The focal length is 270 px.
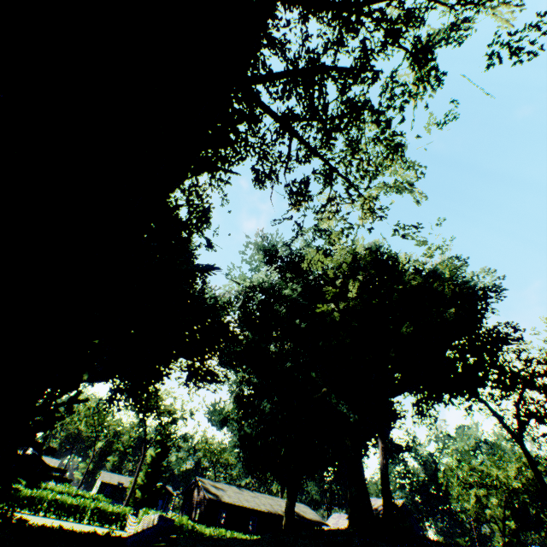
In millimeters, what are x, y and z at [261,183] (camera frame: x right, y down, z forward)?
(-367, -2668, 8094)

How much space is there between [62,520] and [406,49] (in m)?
45.5

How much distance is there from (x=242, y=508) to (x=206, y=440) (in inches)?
1765

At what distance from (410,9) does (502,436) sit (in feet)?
342

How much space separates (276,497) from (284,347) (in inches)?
1445

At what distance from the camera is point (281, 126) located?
273 inches

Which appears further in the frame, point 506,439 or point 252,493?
point 506,439

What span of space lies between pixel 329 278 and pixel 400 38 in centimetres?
2431

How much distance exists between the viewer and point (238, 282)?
30.2 m

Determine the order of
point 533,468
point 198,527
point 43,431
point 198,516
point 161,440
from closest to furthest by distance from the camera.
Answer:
1. point 43,431
2. point 533,468
3. point 198,527
4. point 198,516
5. point 161,440

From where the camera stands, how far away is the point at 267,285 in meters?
30.6

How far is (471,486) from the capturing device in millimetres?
52250

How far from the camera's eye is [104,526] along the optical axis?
30625mm

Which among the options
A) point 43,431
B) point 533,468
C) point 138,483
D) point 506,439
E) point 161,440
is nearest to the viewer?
point 43,431

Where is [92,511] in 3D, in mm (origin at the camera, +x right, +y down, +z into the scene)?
(-20499, 26993, 31016)

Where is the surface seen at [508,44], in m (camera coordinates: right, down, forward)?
(4.75, -4.65, 5.54)

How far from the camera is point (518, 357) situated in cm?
3025

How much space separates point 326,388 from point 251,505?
25.4 m

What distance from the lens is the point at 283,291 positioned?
91.9ft

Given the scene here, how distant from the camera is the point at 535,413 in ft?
82.0

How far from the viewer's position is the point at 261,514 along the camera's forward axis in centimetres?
3994

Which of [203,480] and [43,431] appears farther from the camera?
[203,480]

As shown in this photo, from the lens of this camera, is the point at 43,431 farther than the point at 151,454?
No
